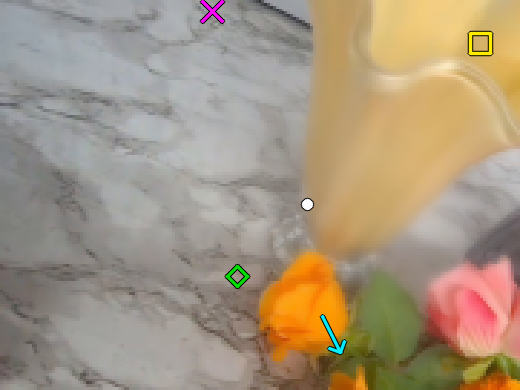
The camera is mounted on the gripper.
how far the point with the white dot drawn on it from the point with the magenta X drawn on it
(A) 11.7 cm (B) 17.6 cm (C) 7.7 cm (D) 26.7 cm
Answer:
(D)
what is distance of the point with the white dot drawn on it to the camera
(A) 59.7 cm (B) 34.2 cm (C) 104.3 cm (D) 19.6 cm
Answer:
(B)
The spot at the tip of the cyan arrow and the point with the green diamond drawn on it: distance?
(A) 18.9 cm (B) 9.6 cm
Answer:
(B)
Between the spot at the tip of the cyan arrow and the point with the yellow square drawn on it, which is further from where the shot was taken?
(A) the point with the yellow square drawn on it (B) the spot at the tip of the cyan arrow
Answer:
(B)
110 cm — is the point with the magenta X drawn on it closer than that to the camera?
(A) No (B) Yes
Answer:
(B)
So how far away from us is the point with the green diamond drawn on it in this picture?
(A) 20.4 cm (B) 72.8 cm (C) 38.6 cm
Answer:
(C)
